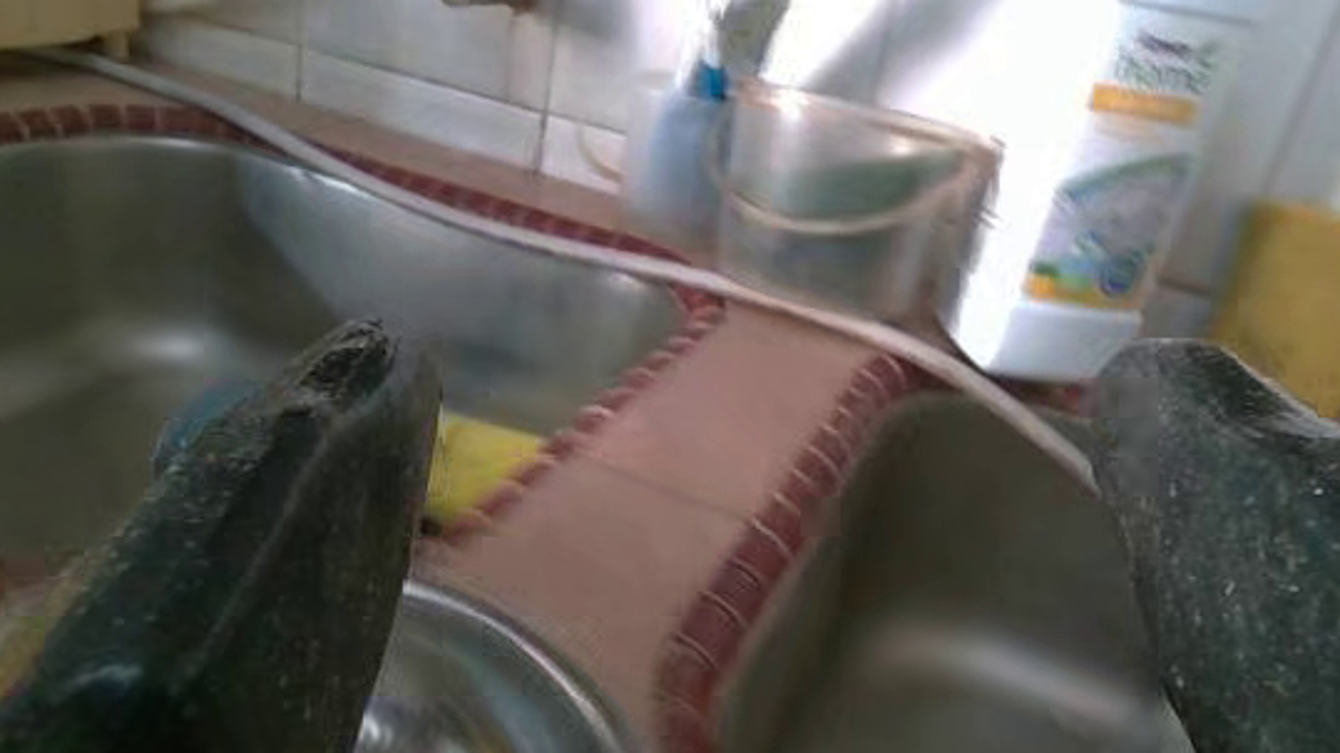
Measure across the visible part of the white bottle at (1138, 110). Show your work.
Actual span ≈ 7.1 cm
Endpoints: (1039, 70), (1205, 137)
Apparent span = √((1205 - 1039)² + (137 - 70)²) = 179 px
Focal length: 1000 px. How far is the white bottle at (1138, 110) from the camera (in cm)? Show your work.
Distance from the camera = focal length × actual span / apparent span = 1000 × 7.1 / 179 = 39.7 cm
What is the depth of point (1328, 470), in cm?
7.0
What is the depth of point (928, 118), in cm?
51.3
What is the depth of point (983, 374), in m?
0.444
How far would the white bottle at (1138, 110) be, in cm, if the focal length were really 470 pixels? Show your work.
Distance from the camera = focal length × actual span / apparent span = 470 × 7.1 / 179 = 18.6 cm
